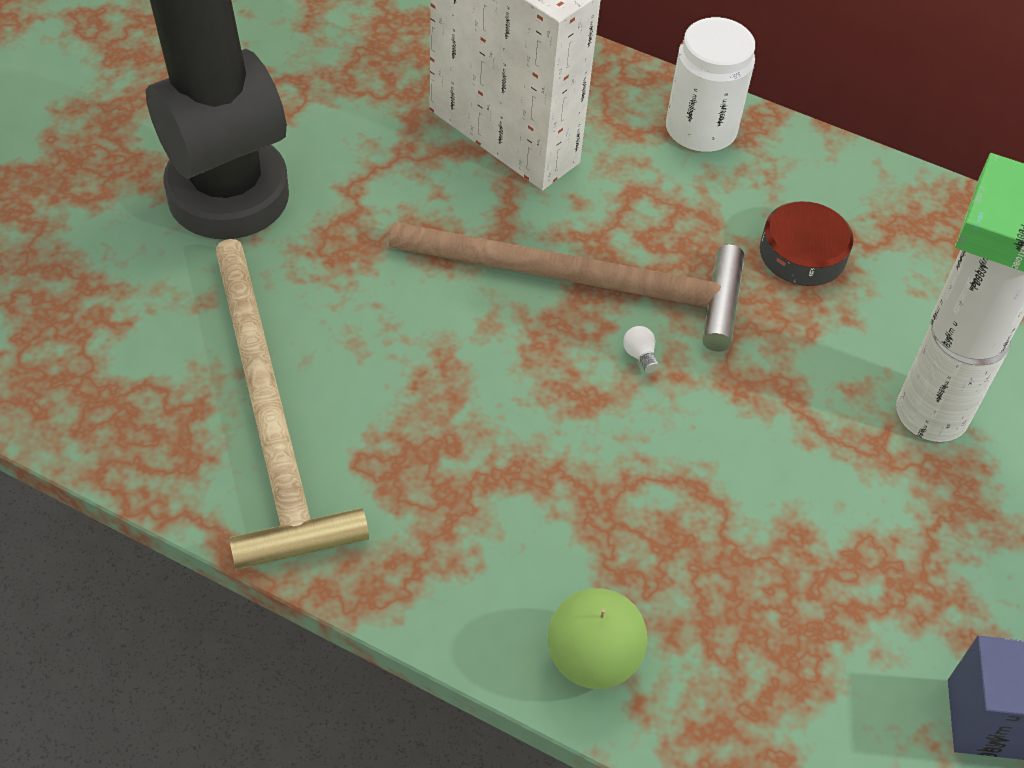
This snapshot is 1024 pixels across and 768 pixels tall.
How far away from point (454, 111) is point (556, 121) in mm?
140

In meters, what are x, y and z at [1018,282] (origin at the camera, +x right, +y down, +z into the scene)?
(0.387, -0.078, 1.119)

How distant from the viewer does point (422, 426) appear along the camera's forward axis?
4.208ft

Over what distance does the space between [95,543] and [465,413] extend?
3.494 ft

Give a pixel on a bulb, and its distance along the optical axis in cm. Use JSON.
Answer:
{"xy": [641, 347], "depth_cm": 131.8}

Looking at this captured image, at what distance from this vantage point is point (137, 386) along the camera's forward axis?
50.86 inches

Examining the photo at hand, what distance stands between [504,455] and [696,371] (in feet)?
0.657

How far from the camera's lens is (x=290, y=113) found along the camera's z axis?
1504 mm

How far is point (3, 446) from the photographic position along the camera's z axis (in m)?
1.248

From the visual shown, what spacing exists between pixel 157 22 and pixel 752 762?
2.565 ft

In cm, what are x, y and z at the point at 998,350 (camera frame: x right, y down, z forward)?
(39.6, -2.7, 119.4)

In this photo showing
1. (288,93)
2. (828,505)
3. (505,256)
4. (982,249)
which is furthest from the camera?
(288,93)

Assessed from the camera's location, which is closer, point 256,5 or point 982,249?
point 982,249

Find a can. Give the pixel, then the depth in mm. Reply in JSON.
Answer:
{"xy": [944, 391], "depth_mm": 1241}

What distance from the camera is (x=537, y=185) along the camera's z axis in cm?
145.8

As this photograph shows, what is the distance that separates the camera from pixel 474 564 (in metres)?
1.204

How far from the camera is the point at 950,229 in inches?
57.32

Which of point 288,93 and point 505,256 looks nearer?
point 505,256

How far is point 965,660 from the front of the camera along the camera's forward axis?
3.686ft
